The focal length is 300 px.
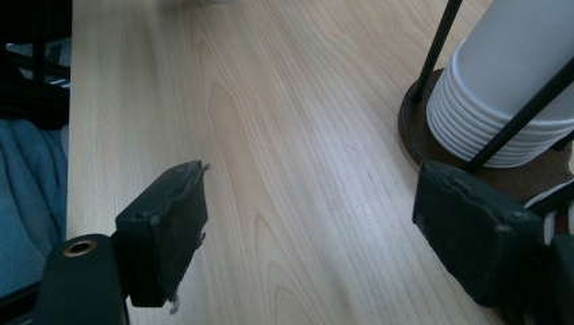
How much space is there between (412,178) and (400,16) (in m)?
0.171

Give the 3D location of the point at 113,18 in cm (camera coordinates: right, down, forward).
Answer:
(-18.4, -15.3, 31.1)

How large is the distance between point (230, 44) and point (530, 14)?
0.736 ft

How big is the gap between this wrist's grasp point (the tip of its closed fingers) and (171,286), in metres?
0.060

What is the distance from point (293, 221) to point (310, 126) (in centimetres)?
7.5

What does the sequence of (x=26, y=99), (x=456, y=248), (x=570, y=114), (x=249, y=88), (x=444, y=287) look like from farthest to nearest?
(x=26, y=99), (x=249, y=88), (x=444, y=287), (x=570, y=114), (x=456, y=248)

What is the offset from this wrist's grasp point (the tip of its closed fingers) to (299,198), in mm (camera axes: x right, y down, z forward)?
(0, 18, 85)

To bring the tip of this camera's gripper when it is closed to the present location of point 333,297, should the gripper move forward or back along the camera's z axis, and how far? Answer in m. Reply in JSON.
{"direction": "forward", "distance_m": 0.054}

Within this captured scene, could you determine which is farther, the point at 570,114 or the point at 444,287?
the point at 444,287

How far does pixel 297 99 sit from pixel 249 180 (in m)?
0.079

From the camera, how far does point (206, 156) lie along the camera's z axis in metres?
0.219

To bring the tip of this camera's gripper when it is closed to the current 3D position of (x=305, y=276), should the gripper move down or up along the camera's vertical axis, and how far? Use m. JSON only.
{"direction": "down", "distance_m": 0.061}

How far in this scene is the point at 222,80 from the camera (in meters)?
0.255

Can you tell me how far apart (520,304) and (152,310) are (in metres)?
0.176

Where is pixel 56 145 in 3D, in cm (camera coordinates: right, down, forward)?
(-21.7, -1.6, 27.5)

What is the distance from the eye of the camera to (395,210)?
18.8cm

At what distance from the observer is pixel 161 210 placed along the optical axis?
0.067 m

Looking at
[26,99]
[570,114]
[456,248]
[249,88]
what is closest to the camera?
[456,248]

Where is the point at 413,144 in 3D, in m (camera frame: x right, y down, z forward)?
(0.086, -0.012, 0.199)

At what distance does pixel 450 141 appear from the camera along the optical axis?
18.6 centimetres

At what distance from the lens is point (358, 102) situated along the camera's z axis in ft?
0.764

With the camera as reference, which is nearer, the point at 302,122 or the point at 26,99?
the point at 302,122

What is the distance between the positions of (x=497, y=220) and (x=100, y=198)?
0.230 metres

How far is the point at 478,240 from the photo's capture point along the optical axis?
69mm

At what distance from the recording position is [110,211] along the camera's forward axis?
0.203 metres

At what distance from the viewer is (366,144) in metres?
0.214
